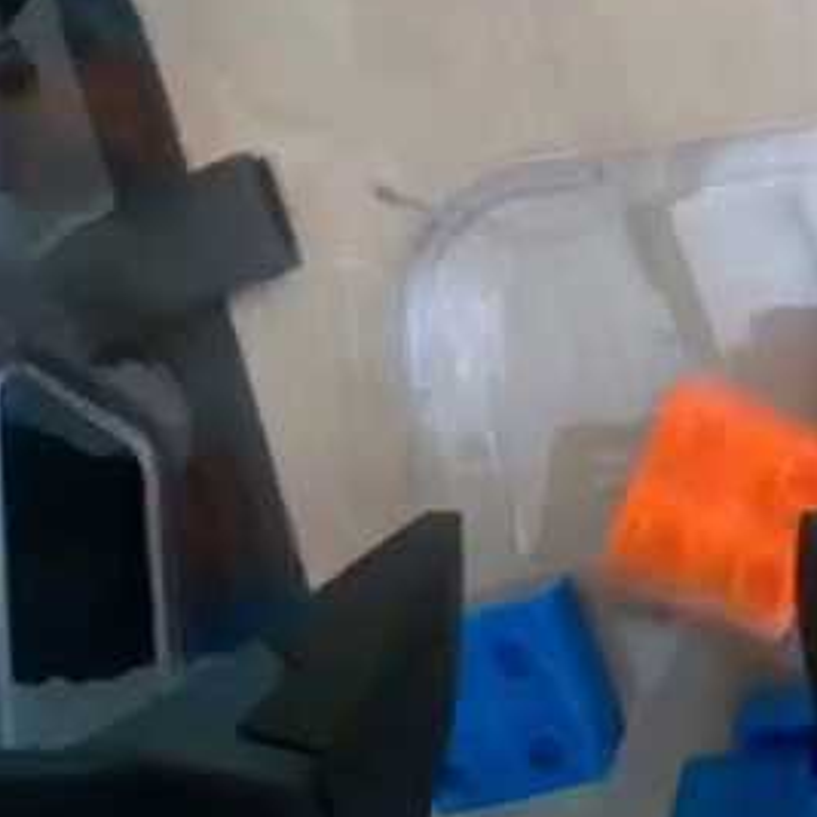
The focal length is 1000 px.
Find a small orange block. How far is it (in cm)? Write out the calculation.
Pixel: (745, 472)
Edge pixels: (687, 601), (772, 415)
Size in the image = sqrt((772 - 687)**2 + (601 - 415)**2) = 205 px
True size ~ 3.3 cm
Distance = focal length * true size / size in the image = 1000 * 3.3 / 205 = 16.1 cm
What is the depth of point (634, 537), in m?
0.162
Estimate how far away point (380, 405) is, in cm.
19.8
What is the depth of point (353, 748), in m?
0.064
